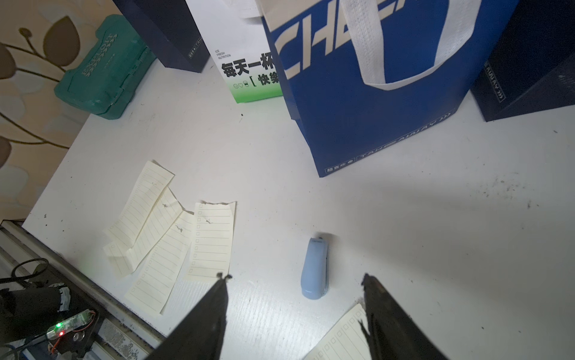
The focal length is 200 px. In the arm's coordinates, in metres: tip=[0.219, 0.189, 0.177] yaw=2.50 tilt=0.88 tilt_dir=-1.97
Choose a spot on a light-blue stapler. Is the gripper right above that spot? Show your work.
Light-blue stapler: pixel (314, 268)
Spot straight below the gripper: (331, 273)
Offset right in the image: about -0.015 m
Offset up in the image: about 0.006 m
Image right, in the arm's axes = (cos(yaw), sin(yaw)) = (cos(2.50), sin(2.50)) = (-0.801, 0.598)
Image up, in the arm's axes = (-sin(yaw), cos(yaw)) = (-0.598, -0.801)
Move = offset right * image right + offset up * image up = -0.015 * (-0.801, 0.598) + 0.006 * (-0.598, -0.801) = (0.008, -0.014) m
Target = tip + move = (0.219, 0.189) + (0.008, -0.014) = (0.227, 0.175) m
Distance to move = sqrt(0.008^2 + (-0.014)^2) = 0.016 m
Lined up (within 0.02 m)? 0.016 < 0.02, so yes
